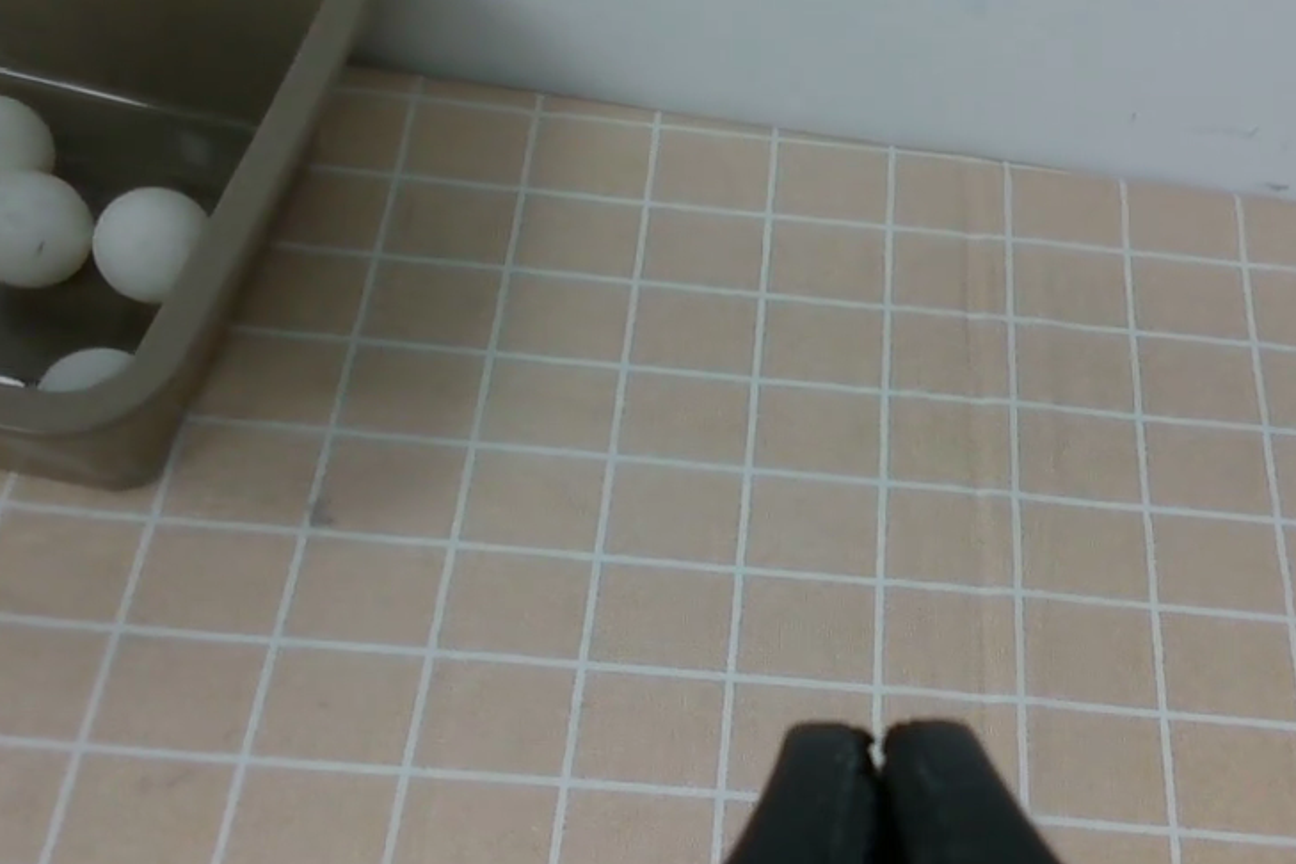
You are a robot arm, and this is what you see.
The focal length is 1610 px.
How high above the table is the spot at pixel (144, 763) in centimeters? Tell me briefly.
It's 0.0 cm up.
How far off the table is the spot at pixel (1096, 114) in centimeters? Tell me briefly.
It's 3.0 cm up.
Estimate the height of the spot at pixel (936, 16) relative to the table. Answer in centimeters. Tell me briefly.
Its height is 6.6 cm.
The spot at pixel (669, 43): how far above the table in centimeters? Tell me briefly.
It's 3.4 cm up.
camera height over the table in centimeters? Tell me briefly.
The camera is at 47.8 cm.
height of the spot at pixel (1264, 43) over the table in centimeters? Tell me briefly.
It's 7.6 cm up.
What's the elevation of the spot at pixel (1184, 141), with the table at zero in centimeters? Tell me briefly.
Its height is 2.2 cm.
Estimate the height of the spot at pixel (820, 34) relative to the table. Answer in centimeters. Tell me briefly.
It's 5.0 cm up.
